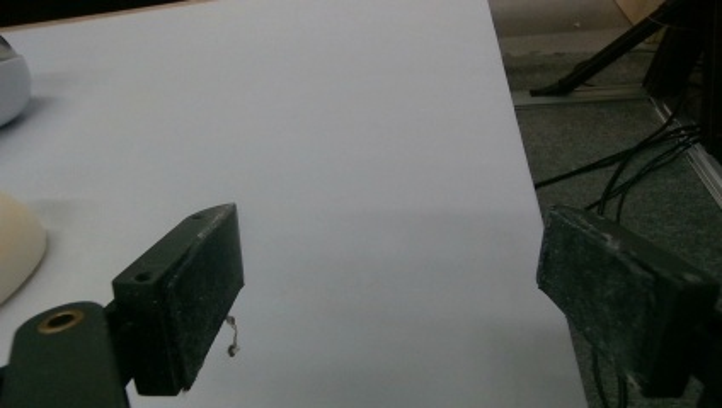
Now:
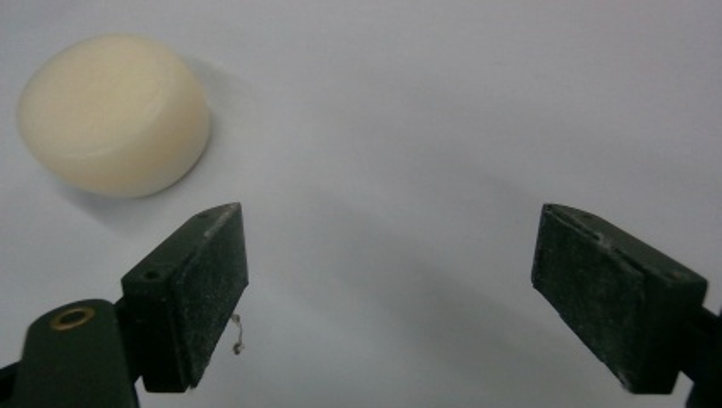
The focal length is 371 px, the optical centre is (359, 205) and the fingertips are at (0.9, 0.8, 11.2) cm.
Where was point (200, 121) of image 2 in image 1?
[37, 242]
